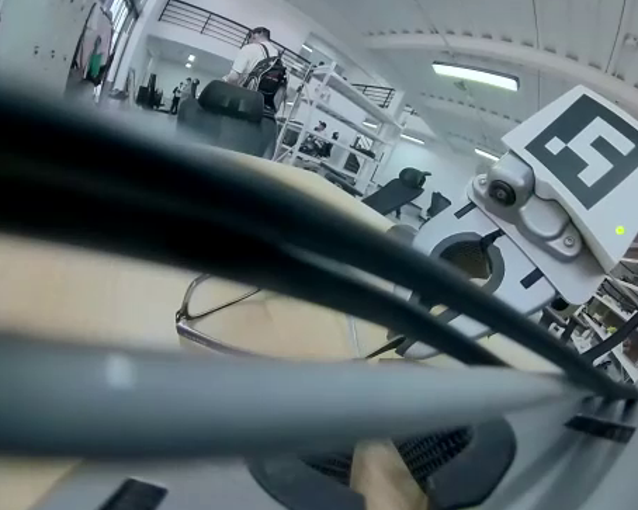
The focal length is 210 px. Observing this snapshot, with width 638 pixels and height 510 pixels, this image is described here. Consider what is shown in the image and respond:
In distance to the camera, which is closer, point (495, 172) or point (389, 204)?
point (495, 172)

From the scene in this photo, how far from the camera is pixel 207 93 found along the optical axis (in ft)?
3.042

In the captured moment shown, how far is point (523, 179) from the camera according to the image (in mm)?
87

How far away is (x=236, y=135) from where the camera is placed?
3.524ft

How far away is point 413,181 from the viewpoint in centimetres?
146.1

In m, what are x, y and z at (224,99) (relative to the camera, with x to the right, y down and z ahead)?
(-0.532, -0.795, 0.964)

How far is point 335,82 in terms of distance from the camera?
265.0 cm

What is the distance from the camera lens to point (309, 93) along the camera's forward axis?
2.683m

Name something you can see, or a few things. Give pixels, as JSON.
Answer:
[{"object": "glasses", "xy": [222, 308]}]

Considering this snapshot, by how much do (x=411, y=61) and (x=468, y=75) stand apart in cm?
130.1

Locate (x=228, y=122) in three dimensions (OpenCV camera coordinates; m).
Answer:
(-0.509, -0.688, 1.031)

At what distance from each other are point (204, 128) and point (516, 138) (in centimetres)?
130.2

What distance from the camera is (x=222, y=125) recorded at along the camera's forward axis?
1.026 meters

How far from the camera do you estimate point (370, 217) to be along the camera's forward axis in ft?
1.997

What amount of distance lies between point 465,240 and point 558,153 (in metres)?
0.090

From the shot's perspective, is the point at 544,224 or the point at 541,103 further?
the point at 541,103

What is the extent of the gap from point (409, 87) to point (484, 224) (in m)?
5.043
